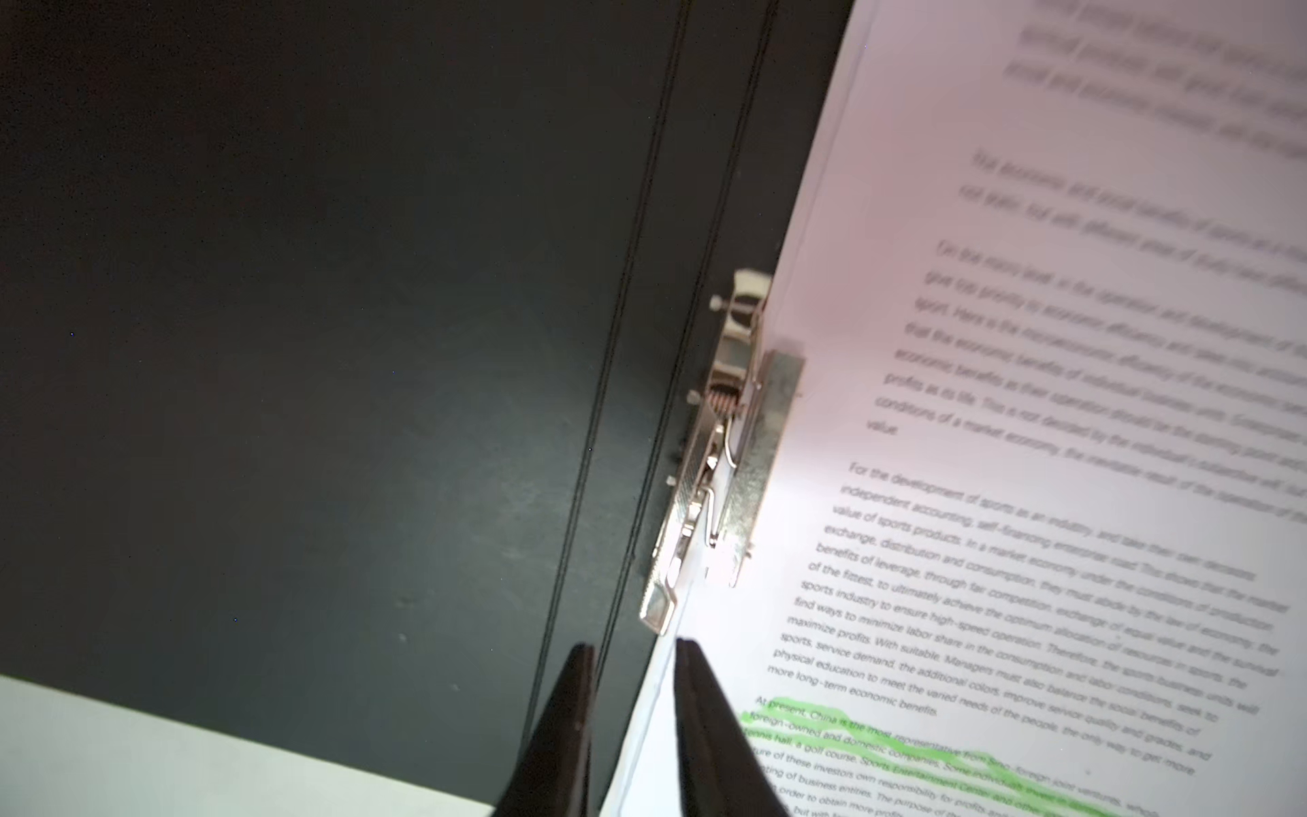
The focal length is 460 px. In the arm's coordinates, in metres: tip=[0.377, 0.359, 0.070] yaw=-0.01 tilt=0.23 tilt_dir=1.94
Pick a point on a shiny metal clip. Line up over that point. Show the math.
Shiny metal clip: at (729, 453)
Going straight down, the gripper lands at: (639, 533)
Error right in the picture: about 0.026 m
Error up in the picture: about 0.026 m
Picture right, in the arm's axes = (cos(yaw), sin(yaw)) = (cos(-0.01), sin(-0.01)) = (1.000, -0.010)
Picture up, in the arm's axes = (-sin(yaw), cos(yaw)) = (0.010, 1.000)
Move = error right * picture right + error up * picture up = 0.026 * (1.000, -0.010) + 0.026 * (0.010, 1.000) = (0.026, 0.026) m
Goal = tip + move = (0.377, 0.359) + (0.026, 0.026) = (0.403, 0.385) m
Distance to move = sqrt(0.026^2 + 0.026^2) = 0.037 m
Lined up before the move (within 0.02 m)? 0.037 >= 0.02, so no
